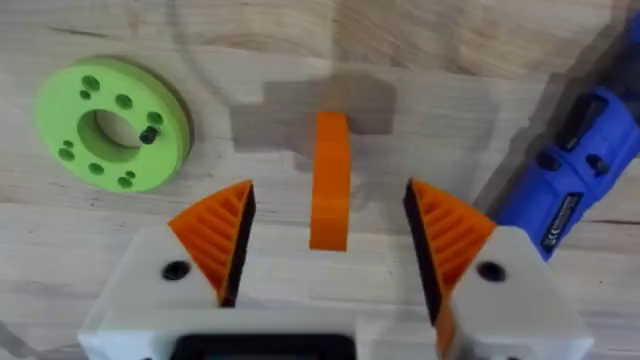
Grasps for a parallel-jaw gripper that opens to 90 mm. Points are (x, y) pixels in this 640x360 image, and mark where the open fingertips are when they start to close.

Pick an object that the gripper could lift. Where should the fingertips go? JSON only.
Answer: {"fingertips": [[291, 184], [368, 186]]}

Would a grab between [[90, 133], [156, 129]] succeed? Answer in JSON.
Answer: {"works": false, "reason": "too_narrow"}

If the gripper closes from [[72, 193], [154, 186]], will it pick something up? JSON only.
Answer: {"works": false, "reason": "finger_hits_object"}

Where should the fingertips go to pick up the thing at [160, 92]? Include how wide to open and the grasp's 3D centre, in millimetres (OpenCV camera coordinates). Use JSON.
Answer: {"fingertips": [[42, 58], [118, 121]], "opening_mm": 52, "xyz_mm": [-151, -52, 228]}

